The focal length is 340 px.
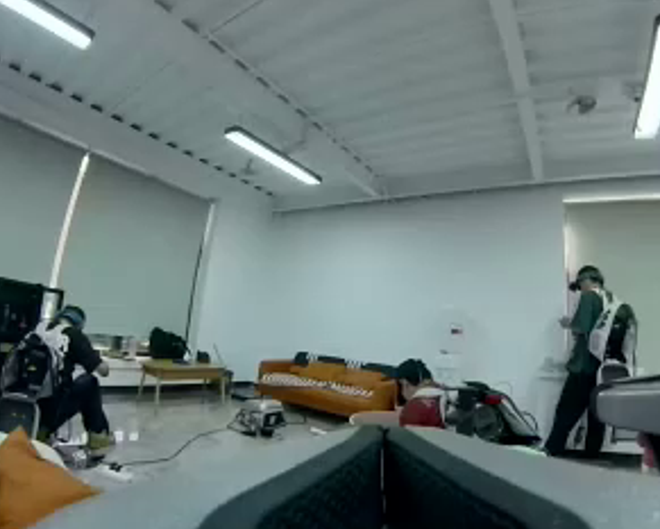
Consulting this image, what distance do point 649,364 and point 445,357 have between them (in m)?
2.086

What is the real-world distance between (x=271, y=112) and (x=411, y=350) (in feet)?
9.542

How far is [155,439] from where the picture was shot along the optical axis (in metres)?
2.541

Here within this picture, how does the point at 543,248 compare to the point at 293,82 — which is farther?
the point at 543,248

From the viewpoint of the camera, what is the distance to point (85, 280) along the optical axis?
361.1cm

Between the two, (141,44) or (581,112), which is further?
(141,44)

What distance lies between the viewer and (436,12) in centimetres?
171.9

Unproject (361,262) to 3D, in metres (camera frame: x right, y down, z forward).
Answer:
(0.410, -0.031, 4.445)

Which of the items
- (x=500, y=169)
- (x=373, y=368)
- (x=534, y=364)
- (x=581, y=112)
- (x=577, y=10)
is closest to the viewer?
(x=577, y=10)

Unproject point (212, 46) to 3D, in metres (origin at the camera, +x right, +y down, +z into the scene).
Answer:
(-0.921, -1.612, 2.284)

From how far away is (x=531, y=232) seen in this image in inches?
129.02

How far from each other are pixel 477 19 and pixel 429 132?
136.3 cm

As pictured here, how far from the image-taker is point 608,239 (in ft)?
9.333

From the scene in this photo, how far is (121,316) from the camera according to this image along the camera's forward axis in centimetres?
395.0

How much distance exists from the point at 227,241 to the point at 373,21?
3.737 meters

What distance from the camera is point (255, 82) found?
8.708 feet

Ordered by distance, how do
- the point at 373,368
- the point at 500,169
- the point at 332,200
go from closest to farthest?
the point at 500,169 → the point at 373,368 → the point at 332,200

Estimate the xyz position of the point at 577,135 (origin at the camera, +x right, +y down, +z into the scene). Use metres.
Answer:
(2.251, -1.213, 2.543)

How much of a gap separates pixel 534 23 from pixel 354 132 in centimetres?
194.5

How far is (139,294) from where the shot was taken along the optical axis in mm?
4119

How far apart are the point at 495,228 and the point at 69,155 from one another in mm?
4862

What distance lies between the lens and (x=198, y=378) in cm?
377.5

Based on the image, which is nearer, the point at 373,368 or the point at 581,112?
the point at 581,112
